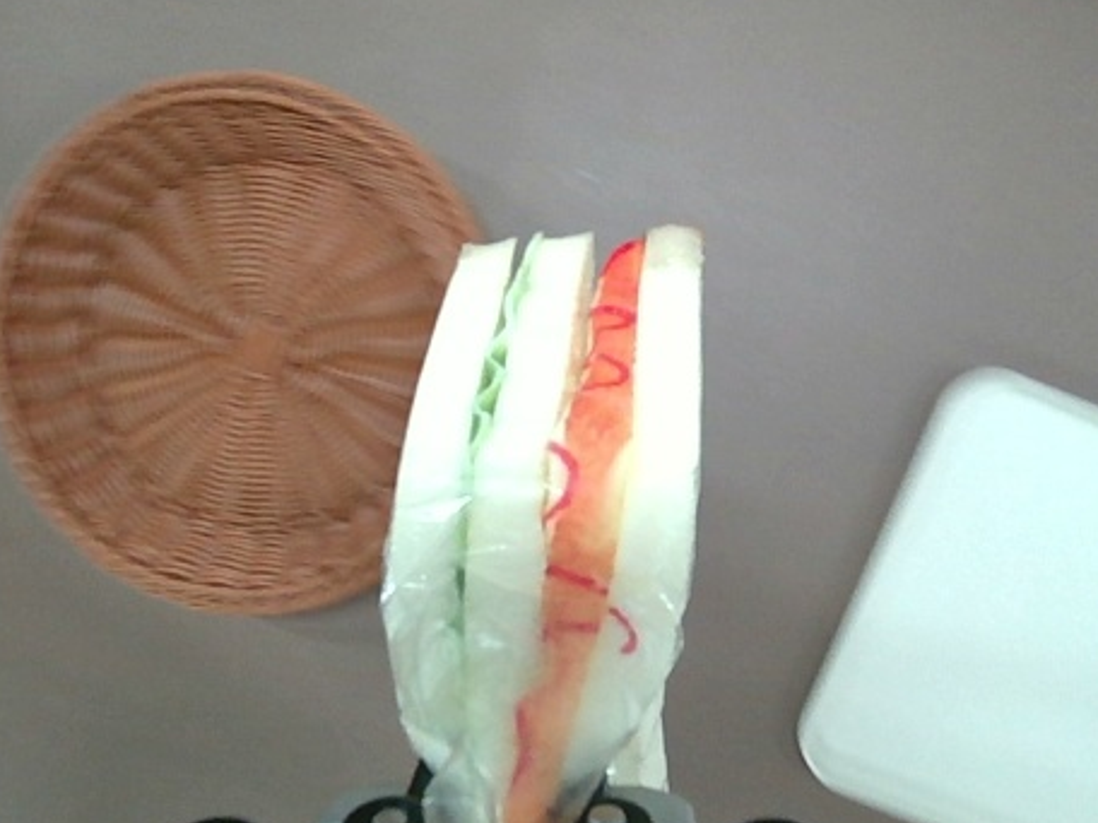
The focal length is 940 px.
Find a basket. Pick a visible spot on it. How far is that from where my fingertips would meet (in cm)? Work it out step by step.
Where the fingertips would meet: at (527, 742), depth ≈ 16.3 cm
Basket: at (222, 263), depth ≈ 54.5 cm
Forward = object depth − fingertip depth = 54.5 − 16.3 = 38.2 cm
Right of the fingertips ≈ -20.6 cm
Down from the fingertips ≈ -15.8 cm
Straight-line distance = √(forward² + right² + down²) = √(38.2² + (-20.6)² + (-15.8)²) = 46.2 cm
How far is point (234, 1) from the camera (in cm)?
54.0
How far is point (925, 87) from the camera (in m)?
0.526
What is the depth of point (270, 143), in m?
0.525
